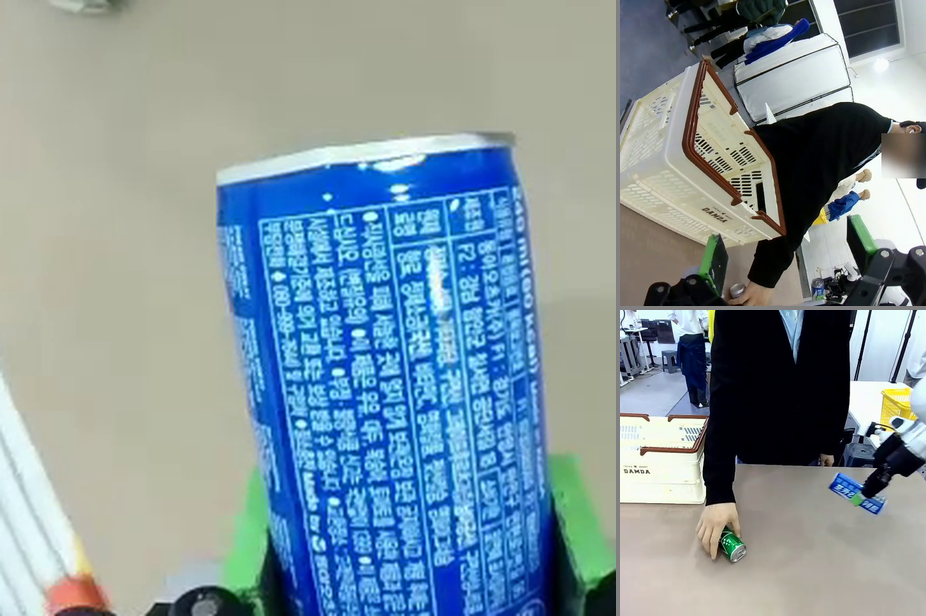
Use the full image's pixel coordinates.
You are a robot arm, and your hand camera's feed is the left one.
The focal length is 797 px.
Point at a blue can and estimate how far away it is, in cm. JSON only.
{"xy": [400, 412], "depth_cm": 10.4}
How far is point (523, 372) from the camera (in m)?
0.112
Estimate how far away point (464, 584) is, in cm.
10.7
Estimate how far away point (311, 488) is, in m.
0.110
